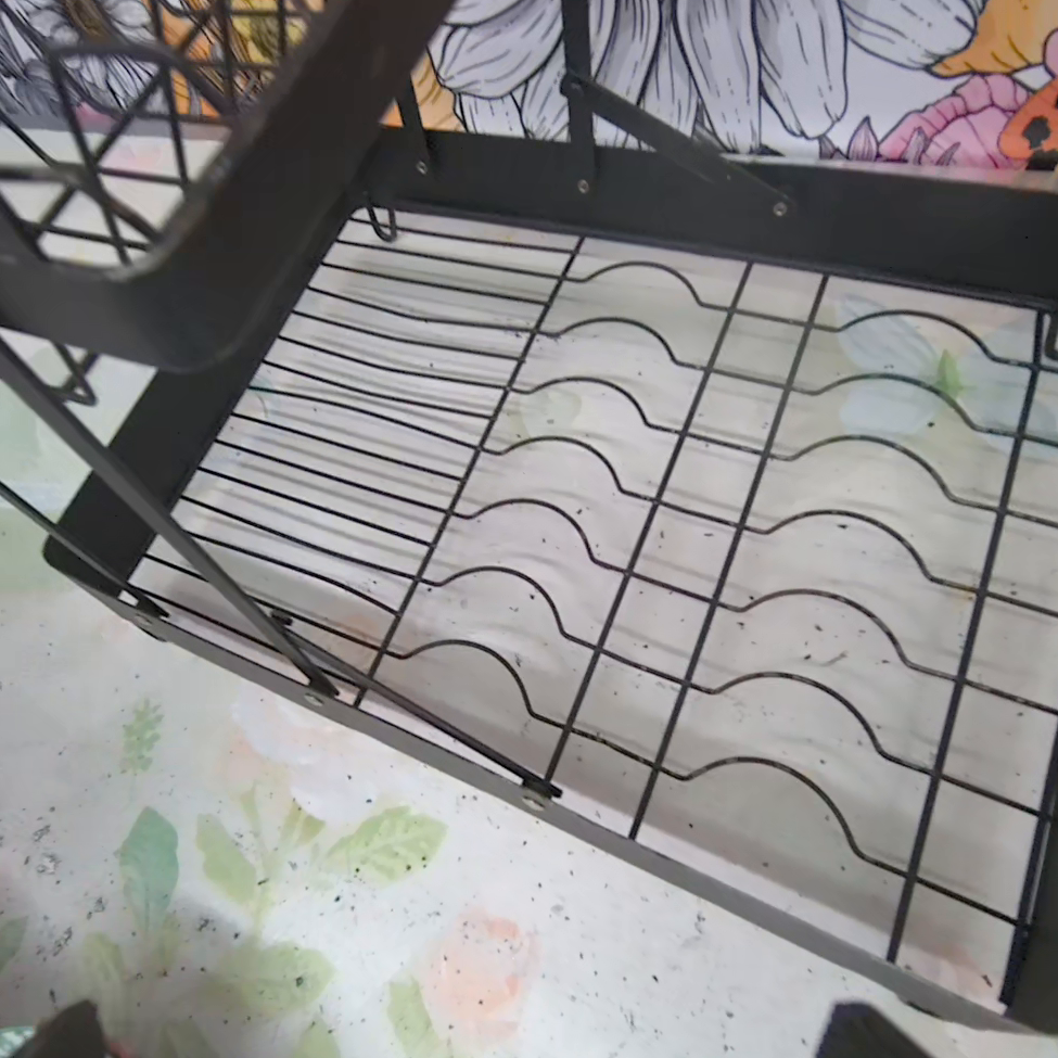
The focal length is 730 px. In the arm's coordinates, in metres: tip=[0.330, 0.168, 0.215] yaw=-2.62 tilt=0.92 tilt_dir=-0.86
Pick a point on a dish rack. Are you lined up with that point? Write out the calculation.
Dish rack: pixel (653, 467)
Going straight down, the gripper lands at: (587, 1010)
Gap right in the image ≈ 0.049 m
Gap up in the image ≈ 0.214 m
Image right, in the arm's axes = (cos(yaw), sin(yaw)) = (cos(-2.62), sin(-2.62)) = (-0.867, -0.498)
Image up, in the arm's axes = (-sin(yaw), cos(yaw)) = (0.498, -0.867)
Move = gap right * image right + gap up * image up = 0.049 * (-0.867, -0.498) + 0.214 * (0.498, -0.867) = (0.064, -0.210) m
Target = tip + move = (0.330, 0.168) + (0.064, -0.210) = (0.394, -0.042) m
Length of the move = sqrt(0.064^2 + (-0.210)^2) = 0.220 m
Lined up (within 0.02 m)? 0.220 >= 0.02, so no
